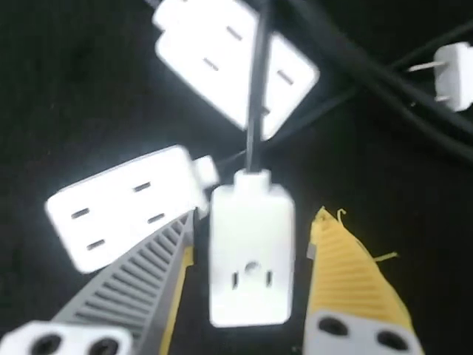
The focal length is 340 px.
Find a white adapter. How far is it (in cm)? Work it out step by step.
Pixel: (252, 255)
Edge pixels: (209, 248), (294, 248)
Span in the image = 294 - 209 = 85 px
True span ≈ 2.7 cm
Depth = focal length × true span / span in the image = 340 × 2.7 / 85 = 10.8 cm
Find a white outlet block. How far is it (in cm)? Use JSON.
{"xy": [205, 42], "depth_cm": 10.2}
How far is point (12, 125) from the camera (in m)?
0.121
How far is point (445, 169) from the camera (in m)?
0.127
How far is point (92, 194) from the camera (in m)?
0.105
